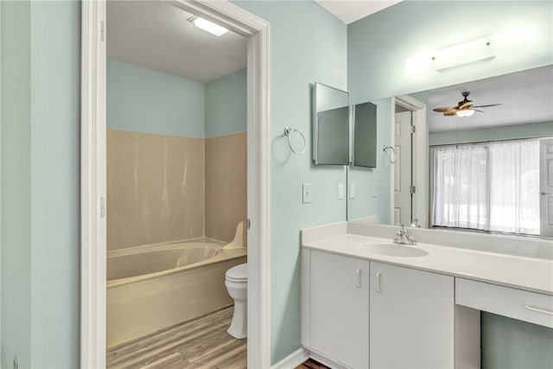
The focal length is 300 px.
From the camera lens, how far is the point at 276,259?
72.8 inches

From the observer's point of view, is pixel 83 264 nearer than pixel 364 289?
Yes

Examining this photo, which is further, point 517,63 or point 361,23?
point 361,23

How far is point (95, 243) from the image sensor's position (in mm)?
1135

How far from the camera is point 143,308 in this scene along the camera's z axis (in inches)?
93.8

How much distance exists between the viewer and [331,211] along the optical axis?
2.24m

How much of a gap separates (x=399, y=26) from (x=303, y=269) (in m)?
1.83

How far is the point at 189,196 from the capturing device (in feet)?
12.2

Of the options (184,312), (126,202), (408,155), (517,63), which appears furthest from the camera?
(126,202)

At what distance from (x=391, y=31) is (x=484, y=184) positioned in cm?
125

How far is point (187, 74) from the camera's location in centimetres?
349

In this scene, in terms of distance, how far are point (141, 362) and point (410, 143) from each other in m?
2.37

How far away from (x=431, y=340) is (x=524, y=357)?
18.2 inches

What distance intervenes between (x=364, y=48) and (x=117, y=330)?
112 inches

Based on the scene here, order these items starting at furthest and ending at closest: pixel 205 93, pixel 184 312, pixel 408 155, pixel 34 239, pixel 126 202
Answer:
pixel 205 93 > pixel 126 202 > pixel 184 312 > pixel 408 155 > pixel 34 239

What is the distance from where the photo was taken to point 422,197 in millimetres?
2025

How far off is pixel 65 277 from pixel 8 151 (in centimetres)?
62

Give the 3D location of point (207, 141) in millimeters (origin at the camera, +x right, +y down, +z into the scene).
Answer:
(-879, -553, 3818)

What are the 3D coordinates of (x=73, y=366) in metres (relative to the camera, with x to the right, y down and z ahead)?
(-0.76, 0.69, 1.12)

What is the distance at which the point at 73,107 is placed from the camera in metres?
1.12

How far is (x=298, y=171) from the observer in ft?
6.53

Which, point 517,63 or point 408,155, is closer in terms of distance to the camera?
point 517,63

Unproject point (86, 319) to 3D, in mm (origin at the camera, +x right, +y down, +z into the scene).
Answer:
(-704, 500, 1107)
